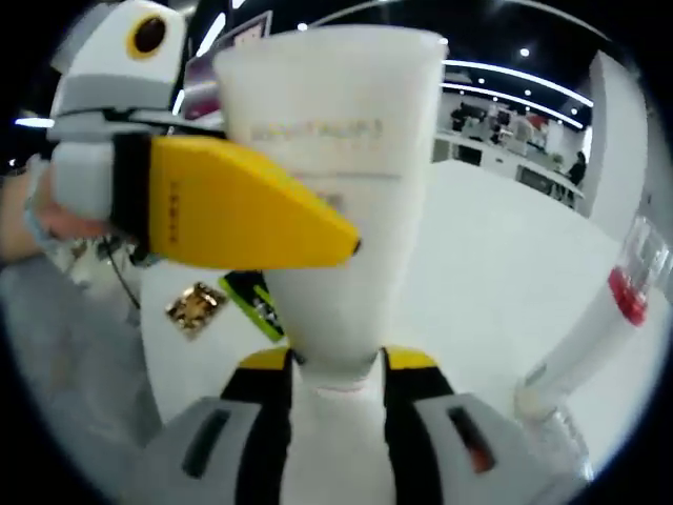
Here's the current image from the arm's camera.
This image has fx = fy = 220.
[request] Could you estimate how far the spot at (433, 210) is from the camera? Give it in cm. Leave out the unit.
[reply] 38.3
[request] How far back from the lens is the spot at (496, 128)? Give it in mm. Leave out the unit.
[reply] 3103
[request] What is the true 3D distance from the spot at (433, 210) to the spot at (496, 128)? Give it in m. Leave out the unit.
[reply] 4.797
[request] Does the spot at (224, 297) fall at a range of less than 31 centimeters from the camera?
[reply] yes
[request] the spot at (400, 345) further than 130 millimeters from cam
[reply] yes
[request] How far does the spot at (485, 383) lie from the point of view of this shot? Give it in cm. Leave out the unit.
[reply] 12.7
